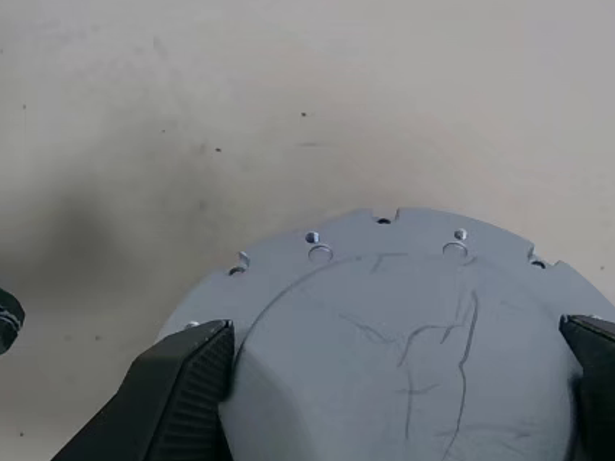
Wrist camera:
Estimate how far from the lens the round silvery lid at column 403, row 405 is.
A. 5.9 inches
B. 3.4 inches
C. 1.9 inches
B
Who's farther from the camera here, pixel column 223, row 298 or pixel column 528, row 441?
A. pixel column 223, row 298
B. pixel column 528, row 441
A
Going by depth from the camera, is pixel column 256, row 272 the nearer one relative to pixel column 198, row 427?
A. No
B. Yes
A
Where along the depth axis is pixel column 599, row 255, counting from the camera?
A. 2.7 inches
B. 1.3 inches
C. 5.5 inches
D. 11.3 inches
C
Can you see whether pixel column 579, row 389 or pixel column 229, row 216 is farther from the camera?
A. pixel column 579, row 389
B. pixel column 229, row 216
B
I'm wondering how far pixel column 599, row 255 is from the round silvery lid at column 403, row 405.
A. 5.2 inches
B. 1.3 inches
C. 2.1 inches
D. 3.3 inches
D
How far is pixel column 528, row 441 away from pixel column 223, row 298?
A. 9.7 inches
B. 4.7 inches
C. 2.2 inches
C
